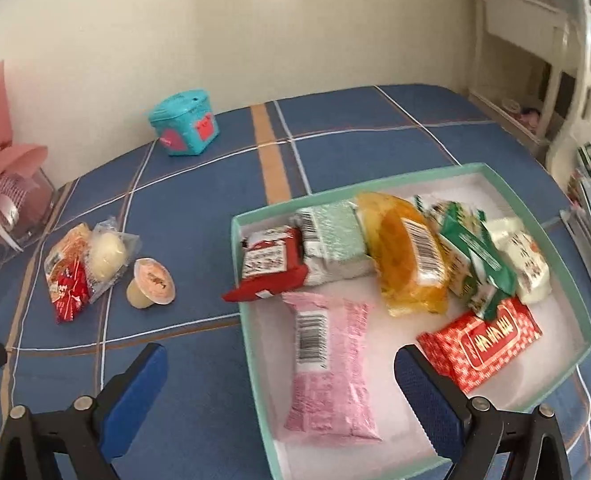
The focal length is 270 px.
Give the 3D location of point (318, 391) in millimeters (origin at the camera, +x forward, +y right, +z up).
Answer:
(136, 14, -84)

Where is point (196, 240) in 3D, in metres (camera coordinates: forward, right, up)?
(0.267, -0.101, 0.001)

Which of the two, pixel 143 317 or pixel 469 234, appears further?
pixel 143 317

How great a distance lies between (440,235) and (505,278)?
6.0cm

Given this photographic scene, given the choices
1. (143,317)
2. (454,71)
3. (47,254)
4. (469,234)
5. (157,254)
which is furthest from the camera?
(454,71)

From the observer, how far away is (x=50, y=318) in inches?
9.07

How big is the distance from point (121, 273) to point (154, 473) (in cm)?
19.2

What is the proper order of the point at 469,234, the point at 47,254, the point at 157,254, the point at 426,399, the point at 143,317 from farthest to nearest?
1. the point at 47,254
2. the point at 157,254
3. the point at 143,317
4. the point at 469,234
5. the point at 426,399

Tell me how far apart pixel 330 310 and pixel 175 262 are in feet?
0.55

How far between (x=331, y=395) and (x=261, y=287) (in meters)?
0.08

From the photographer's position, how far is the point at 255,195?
295mm

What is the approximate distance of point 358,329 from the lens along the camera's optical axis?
0.521 ft

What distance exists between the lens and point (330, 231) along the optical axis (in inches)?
8.52

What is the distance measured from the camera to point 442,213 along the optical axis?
0.22 metres

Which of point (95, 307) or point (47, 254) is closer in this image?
point (95, 307)

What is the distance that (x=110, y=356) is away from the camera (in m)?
0.20

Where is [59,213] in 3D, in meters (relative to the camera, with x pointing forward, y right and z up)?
(0.369, -0.439, 0.064)

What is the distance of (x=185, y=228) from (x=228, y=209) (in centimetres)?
5.1

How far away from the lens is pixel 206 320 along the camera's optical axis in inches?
8.35

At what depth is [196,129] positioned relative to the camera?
1.145 feet

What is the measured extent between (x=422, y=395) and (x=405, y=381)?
0.01 metres

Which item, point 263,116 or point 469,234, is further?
point 263,116

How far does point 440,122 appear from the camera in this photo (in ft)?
1.18
